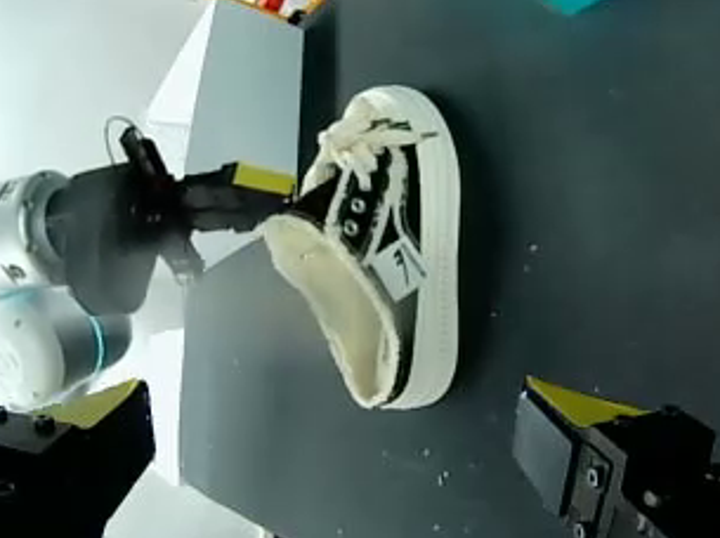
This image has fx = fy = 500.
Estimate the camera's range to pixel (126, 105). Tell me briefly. Close to 175.5 centimeters.
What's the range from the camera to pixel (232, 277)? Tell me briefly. Around 70.5 centimeters.
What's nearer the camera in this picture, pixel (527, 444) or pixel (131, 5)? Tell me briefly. Closer: pixel (527, 444)
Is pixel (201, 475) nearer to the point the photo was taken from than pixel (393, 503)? no
